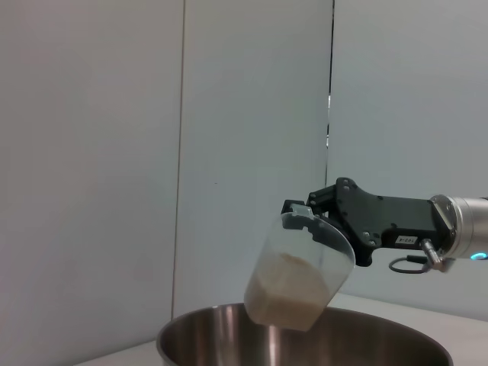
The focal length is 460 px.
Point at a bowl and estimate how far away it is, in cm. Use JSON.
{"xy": [306, 339], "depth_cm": 47.1}
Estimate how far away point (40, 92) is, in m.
0.506
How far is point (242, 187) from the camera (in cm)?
79.0
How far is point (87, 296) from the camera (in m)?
0.562
